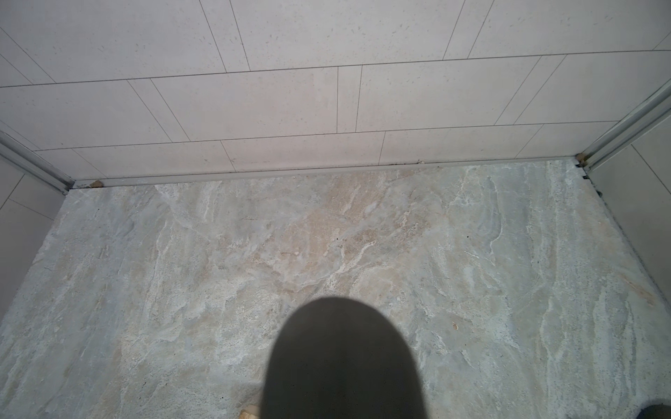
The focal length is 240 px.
What's the distance to the back wall seen at (326, 109) from the camera position?
0.425m
I want to know how far pixel (554, 298) is from the camera.
0.391m
Tell me if pixel (488, 320) is farther away than pixel (347, 37).
Yes
Estimate the distance that separates pixel (554, 298) and the back wall seen at (326, 109).
0.490m
Tell me how far into the scene pixel (218, 280) sits, measured from the camera.
0.423m
Tell me the distance between the camera and pixel (276, 168).
0.541m
How much deeper does pixel (571, 164) sit in the image than pixel (584, 281)?
0.102m
Between pixel (347, 37) and pixel (488, 320), what's the distance?
0.457m
